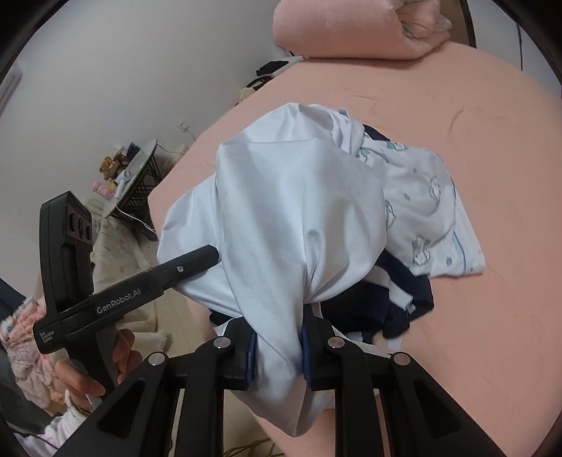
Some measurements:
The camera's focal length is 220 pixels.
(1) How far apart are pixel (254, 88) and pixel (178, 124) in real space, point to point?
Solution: ~65.3 cm
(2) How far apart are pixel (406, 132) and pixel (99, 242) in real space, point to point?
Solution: ~164.7 cm
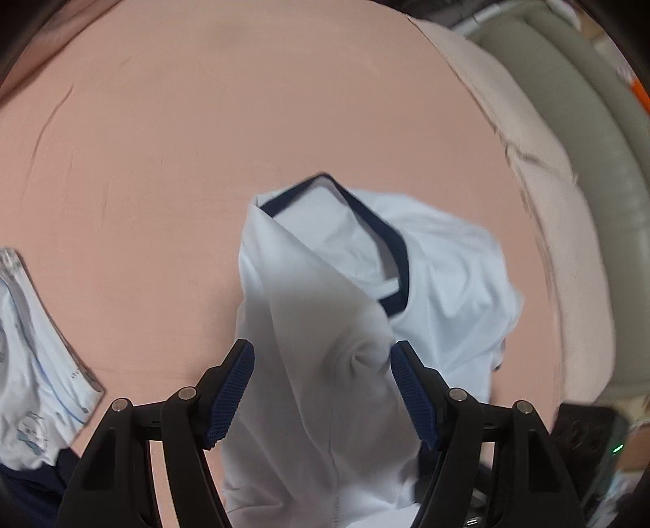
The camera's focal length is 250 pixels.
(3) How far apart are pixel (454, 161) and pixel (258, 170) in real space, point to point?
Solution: ~26.6 cm
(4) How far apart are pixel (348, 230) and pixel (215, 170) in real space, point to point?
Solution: ~11.6 cm
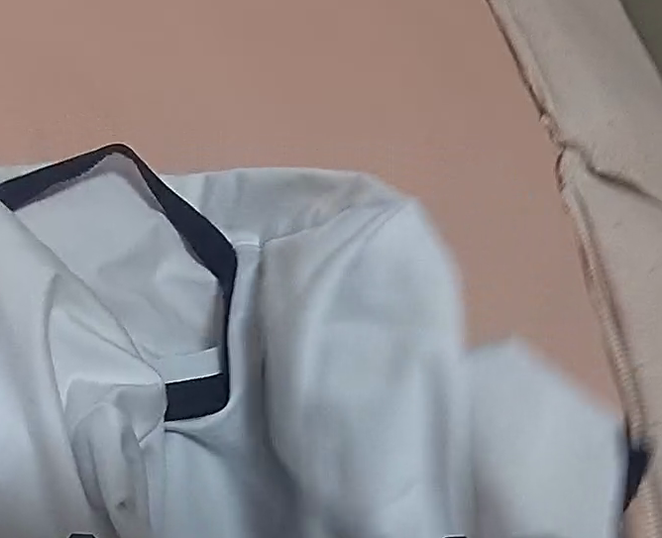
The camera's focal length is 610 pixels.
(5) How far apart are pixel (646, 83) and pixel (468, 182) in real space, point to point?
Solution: ~55.1 cm
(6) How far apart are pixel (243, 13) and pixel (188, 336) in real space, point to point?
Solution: ~22.0 cm
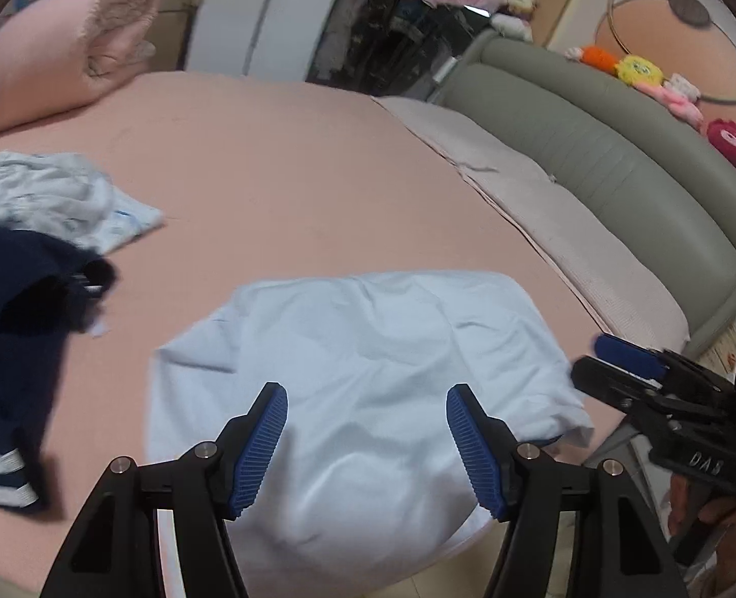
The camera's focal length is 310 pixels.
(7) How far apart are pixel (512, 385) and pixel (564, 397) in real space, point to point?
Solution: ~4.8 cm
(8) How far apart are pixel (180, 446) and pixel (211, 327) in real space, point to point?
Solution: ~9.2 cm
